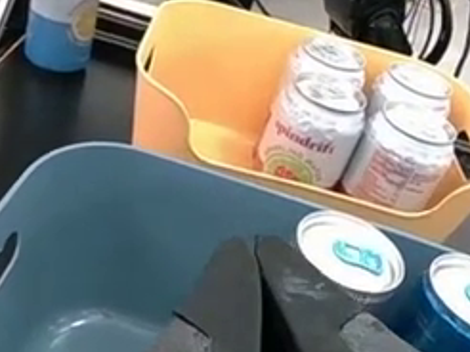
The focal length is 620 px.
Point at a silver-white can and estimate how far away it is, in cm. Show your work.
Location: (314, 129)
Opposite edges: (272, 113), (356, 145)
Span in the image = sqrt((356 - 272)**2 + (145 - 113)**2) = 90 px
True span ~ 6.3 cm
Distance from the camera = focal length * true span / span in the image = 620 * 6.3 / 90 = 43.4 cm
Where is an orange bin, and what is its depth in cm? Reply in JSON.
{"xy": [216, 50], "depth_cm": 53.3}
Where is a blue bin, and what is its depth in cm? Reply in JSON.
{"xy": [64, 289], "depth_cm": 36.4}
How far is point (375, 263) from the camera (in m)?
0.280
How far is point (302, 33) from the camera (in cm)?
53.0
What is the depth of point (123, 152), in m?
0.335
